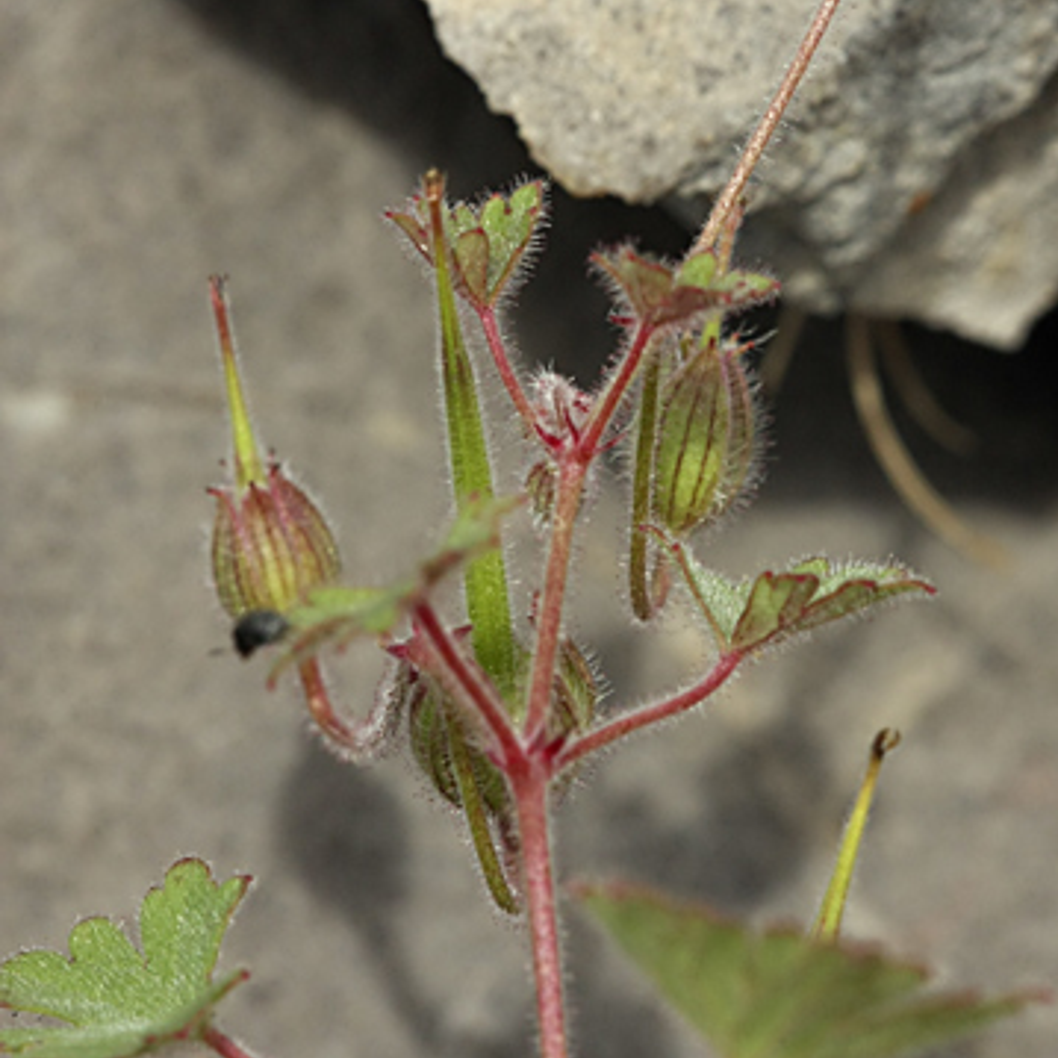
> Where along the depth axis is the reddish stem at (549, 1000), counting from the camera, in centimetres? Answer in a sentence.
From the lens, the reddish stem at (549, 1000) is about 12 centimetres away.
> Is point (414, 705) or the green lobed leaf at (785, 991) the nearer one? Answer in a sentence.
Weighing point (414, 705) against the green lobed leaf at (785, 991) for camera distance, the nearer is the green lobed leaf at (785, 991).
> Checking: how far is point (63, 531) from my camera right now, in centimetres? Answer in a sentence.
Point (63, 531) lies at roughly 18 centimetres from the camera.
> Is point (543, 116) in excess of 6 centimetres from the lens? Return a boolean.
true
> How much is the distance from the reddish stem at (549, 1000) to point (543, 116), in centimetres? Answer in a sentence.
A straight line from the reddish stem at (549, 1000) to point (543, 116) would be 6 centimetres long.
